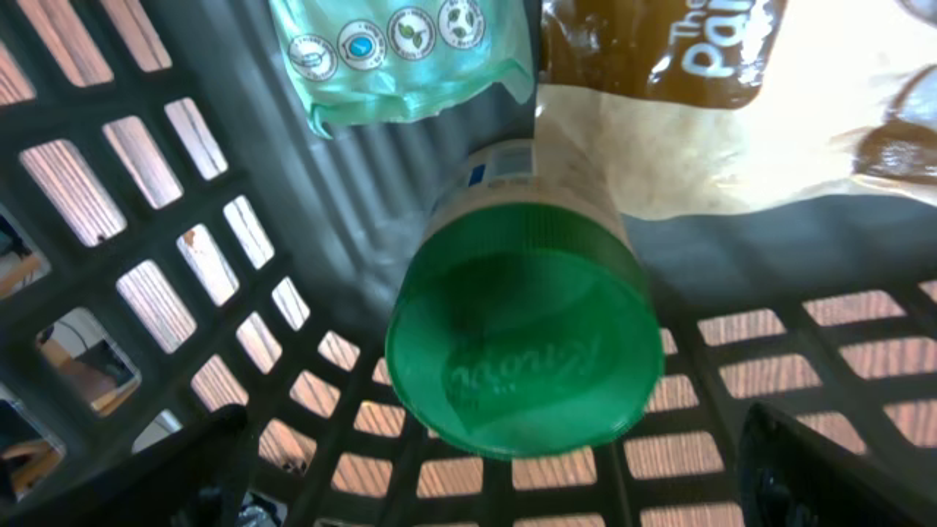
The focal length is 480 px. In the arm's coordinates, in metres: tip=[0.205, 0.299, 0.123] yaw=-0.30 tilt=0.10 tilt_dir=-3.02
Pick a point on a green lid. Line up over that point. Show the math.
Green lid: at (524, 352)
Spot straight below the gripper: (473, 364)
Error right in the image ≈ 0.012 m
Error up in the image ≈ 0.005 m
Image right, in the arm's axes = (cos(yaw), sin(yaw)) = (cos(-0.30), sin(-0.30)) = (0.955, -0.296)
Image up, in the arm's axes = (-sin(yaw), cos(yaw)) = (0.296, 0.955)
Move = error right · image right + error up · image up = 0.012 · (0.955, -0.296) + 0.005 · (0.296, 0.955) = (0.013, 0.001) m
New position = tip + move = (0.205, 0.299) + (0.013, 0.001) = (0.218, 0.300) m
Length of the move = √(0.013² + 0.001²) = 0.013 m
Lined up before the move (within 0.02 m)? 0.013 < 0.02, so yes
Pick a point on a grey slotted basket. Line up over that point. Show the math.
Grey slotted basket: at (830, 357)
Spot straight below the gripper: (473, 364)
Error right in the image ≈ 0.113 m
Error up in the image ≈ -0.023 m
Image right, in the arm's axes = (cos(yaw), sin(yaw)) = (cos(-0.30), sin(-0.30)) = (0.955, -0.296)
Image up, in the arm's axes = (-sin(yaw), cos(yaw)) = (0.296, 0.955)
Move = error right · image right + error up · image up = 0.113 · (0.955, -0.296) + (-0.023) · (0.296, 0.955) = (0.101, -0.055) m
New position = tip + move = (0.205, 0.299) + (0.101, -0.055) = (0.306, 0.244) m
Length of the move = √(0.101² + (-0.055)²) = 0.115 m
Lined up before the move (within 0.02 m)? 0.115 ≥ 0.02, so no
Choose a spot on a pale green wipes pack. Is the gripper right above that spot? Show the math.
Pale green wipes pack: at (391, 59)
Spot straight below the gripper: (473, 364)
Error right in the image ≈ -0.031 m
Error up in the image ≈ 0.062 m
Image right, in the arm's axes = (cos(yaw), sin(yaw)) = (cos(-0.30), sin(-0.30)) = (0.955, -0.296)
Image up, in the arm's axes = (-sin(yaw), cos(yaw)) = (0.296, 0.955)
Move = error right · image right + error up · image up = -0.031 · (0.955, -0.296) + 0.062 · (0.296, 0.955) = (-0.011, 0.068) m
New position = tip + move = (0.205, 0.299) + (-0.011, 0.068) = (0.194, 0.367) m
Length of the move = √((-0.011)² + 0.068²) = 0.069 m
Lined up (within 0.02 m)? 0.069 ≥ 0.02, so no
